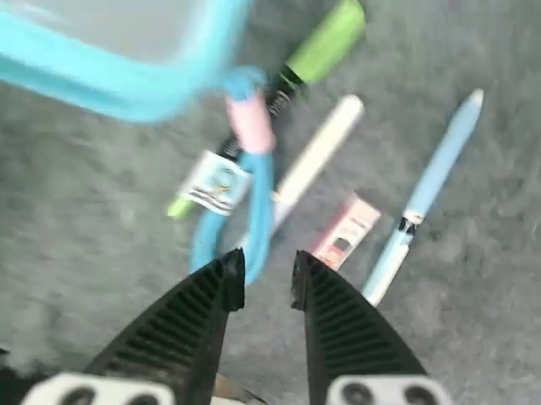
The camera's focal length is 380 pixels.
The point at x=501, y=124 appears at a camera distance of 199 millimeters.
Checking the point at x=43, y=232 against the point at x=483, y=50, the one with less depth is the point at x=483, y=50.
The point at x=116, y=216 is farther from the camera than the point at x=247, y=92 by 51 millimeters.
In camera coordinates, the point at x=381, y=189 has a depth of 213 millimeters.
